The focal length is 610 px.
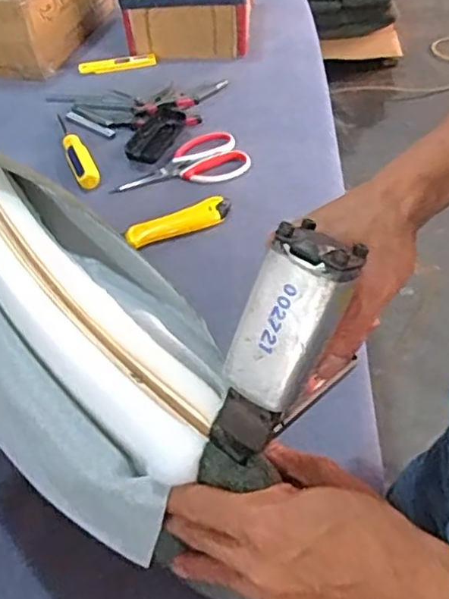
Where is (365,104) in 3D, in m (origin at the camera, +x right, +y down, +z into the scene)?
(0.522, -0.726, 2.200)

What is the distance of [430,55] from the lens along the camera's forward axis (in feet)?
7.745

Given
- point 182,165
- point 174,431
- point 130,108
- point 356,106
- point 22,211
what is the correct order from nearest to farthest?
point 174,431
point 22,211
point 182,165
point 130,108
point 356,106

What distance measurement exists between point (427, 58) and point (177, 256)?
2.055 metres

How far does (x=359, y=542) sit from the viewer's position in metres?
0.334

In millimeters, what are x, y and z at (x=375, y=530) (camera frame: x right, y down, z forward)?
(74, 112, 337)

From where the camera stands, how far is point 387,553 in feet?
1.085

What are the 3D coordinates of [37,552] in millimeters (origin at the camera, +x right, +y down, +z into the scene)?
(-154, 201, 534)

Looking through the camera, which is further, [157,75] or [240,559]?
[157,75]

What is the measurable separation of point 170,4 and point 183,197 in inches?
15.36

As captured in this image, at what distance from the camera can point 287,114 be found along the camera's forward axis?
2.961 feet

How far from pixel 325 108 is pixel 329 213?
0.618 meters

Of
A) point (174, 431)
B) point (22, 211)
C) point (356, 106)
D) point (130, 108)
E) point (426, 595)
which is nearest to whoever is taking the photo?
point (426, 595)

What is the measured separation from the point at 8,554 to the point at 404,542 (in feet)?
1.116

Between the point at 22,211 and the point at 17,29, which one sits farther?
the point at 17,29

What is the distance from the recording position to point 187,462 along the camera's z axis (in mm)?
370

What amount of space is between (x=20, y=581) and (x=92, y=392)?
20.2cm

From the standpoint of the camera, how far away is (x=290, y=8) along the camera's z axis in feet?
3.563

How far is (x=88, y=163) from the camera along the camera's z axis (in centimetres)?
81.7

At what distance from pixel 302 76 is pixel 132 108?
11.51 inches

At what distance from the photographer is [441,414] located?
4.696 ft

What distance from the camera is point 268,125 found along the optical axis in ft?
2.907

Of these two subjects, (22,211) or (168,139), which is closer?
(22,211)
